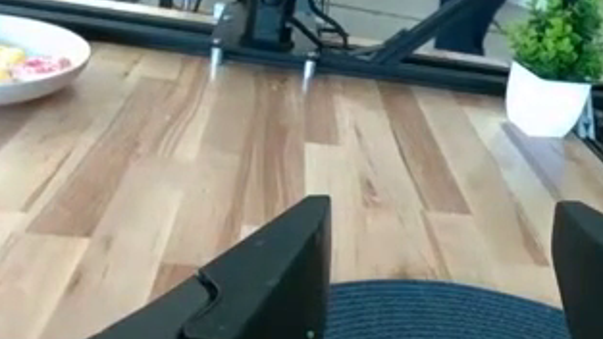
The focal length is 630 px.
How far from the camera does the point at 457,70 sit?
790mm

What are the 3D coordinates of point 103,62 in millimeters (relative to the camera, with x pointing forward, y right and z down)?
(681, -203, -113)

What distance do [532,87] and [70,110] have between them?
444mm

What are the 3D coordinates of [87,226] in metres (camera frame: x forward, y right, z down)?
(0.415, -0.130, 0.034)

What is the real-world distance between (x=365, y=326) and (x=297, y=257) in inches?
11.30

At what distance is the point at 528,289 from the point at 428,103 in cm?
33.6

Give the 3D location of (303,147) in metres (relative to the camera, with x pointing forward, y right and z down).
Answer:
(0.558, 0.003, -0.020)

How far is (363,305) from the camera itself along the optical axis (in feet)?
1.217

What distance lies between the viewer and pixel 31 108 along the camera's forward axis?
55.7cm

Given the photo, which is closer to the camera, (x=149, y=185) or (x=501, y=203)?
(x=149, y=185)

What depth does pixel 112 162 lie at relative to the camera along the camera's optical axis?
492mm

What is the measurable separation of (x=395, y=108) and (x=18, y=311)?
17.01 inches

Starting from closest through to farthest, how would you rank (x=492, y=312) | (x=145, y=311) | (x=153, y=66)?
(x=145, y=311) < (x=492, y=312) < (x=153, y=66)

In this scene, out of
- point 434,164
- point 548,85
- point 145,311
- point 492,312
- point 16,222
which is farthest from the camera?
point 548,85

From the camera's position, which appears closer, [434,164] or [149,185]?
[149,185]

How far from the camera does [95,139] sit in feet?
1.709

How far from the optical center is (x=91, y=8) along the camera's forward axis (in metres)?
0.798

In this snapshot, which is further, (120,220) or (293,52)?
(293,52)

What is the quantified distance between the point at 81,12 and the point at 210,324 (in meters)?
0.789

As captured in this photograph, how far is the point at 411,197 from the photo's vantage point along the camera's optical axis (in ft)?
1.631

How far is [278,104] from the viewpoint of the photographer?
640 mm

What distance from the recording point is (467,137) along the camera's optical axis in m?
0.626

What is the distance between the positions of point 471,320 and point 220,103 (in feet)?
1.133
